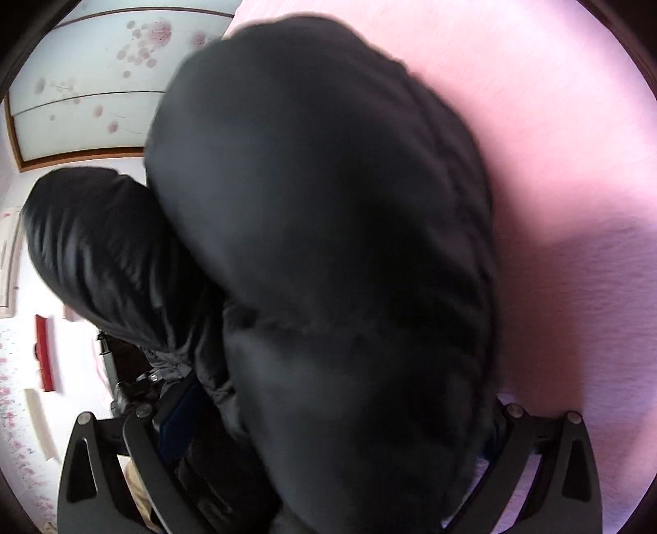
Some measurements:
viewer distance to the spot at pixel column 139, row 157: 155 cm
